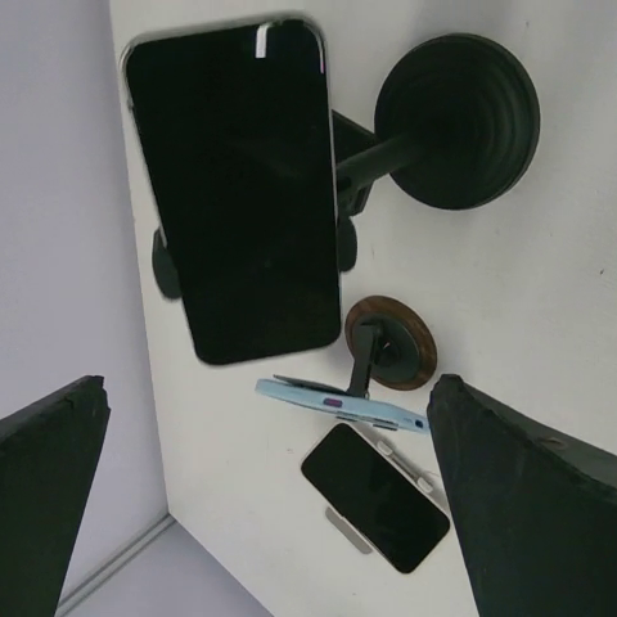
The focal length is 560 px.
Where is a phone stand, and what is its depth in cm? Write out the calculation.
Pixel: (450, 142)
Endpoints: (387, 76), (452, 209)
Size in the image = sqrt((452 - 387)^2 + (209 - 76)^2) = 148 px
Physical size ≈ 10.0 cm
Depth = focal length * physical size / size in the image = 560 * 10.0 / 148 = 37.8 cm
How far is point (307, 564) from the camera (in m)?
0.82
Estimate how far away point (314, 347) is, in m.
0.26
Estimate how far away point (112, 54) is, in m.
0.60
